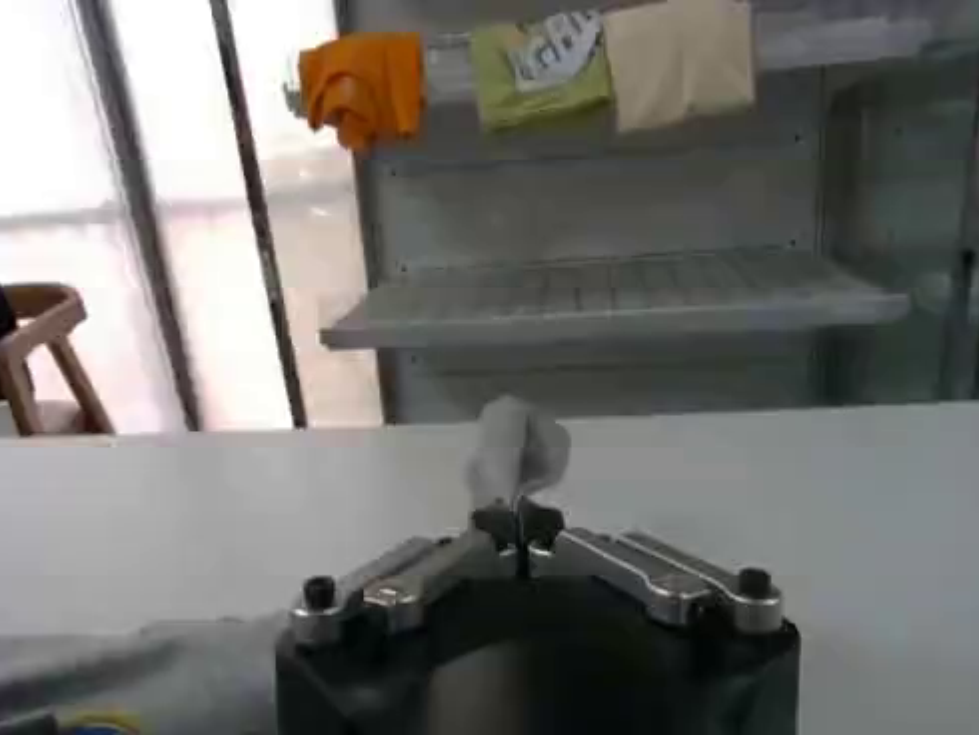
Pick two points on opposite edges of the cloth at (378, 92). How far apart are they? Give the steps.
Real span ≈ 18.0 cm
Edges: (302, 92), (422, 92)
Span in the image = 422 − 302 = 120 px
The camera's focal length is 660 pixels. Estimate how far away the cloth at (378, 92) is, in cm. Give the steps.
Distance = focal length × real span / span in the image = 660 × 18.0 / 120 = 99.0 cm
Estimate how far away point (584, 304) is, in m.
1.062
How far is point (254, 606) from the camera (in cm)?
32.8
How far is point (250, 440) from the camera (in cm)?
52.4
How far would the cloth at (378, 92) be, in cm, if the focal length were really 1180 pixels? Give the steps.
Distance = focal length × real span / span in the image = 1180 × 18.0 / 120 = 177.0 cm
